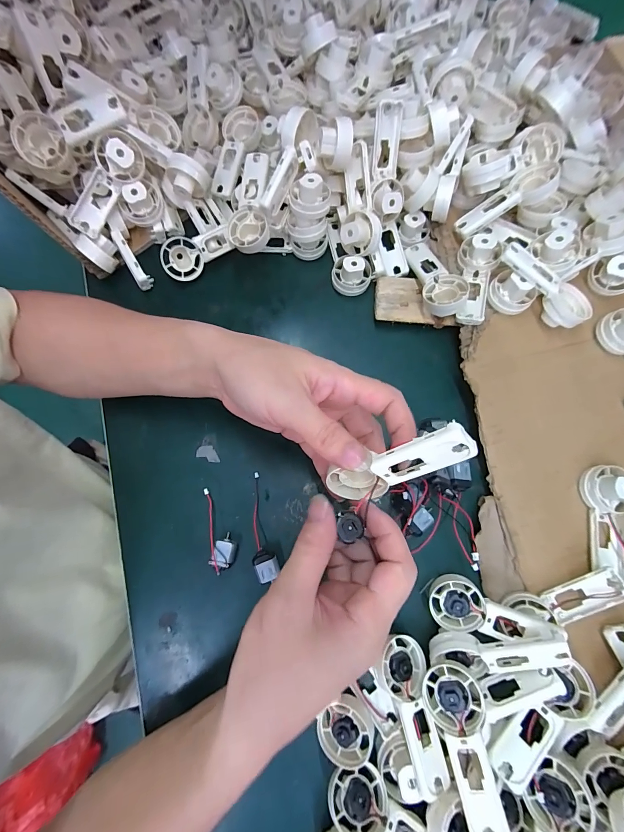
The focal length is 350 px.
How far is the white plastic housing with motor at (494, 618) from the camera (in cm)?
26.3
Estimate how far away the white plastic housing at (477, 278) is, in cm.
32.7
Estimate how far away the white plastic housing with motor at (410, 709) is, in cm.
25.2
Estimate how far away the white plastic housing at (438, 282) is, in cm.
33.4
